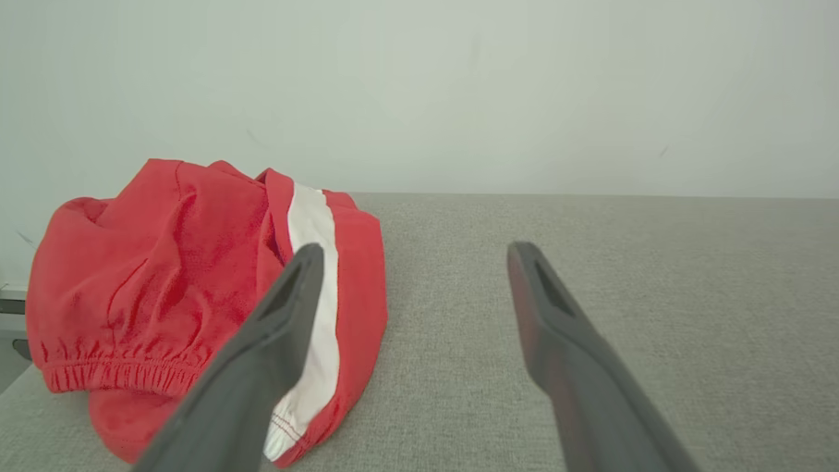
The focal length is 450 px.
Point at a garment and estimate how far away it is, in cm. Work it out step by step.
Position in the image: (161, 258)
Opposite edges: (27, 306), (386, 319)
Size in pixels = √((386 − 27)² + (319 − 306)²) = 359 px
Real size ≈ 20.5 cm
Distance from the camera = focal length × real size ÷ size in pixels = 450 × 20.5 ÷ 359 = 25.7 cm
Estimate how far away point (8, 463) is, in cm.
24.2
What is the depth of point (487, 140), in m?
0.618
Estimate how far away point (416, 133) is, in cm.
62.1
